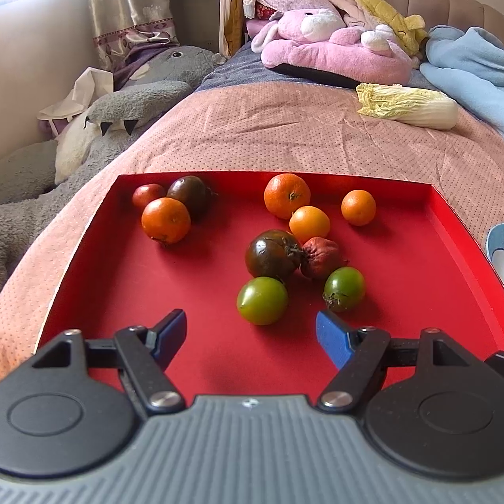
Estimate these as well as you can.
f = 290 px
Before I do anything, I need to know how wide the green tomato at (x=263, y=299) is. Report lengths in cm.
3.0 cm
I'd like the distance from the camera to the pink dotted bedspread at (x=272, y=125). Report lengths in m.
0.403 m
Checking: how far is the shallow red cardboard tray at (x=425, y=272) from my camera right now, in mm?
228 mm
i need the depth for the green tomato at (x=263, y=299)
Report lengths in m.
0.172 m
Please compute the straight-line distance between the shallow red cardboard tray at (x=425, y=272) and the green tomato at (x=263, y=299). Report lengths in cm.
15.8 cm
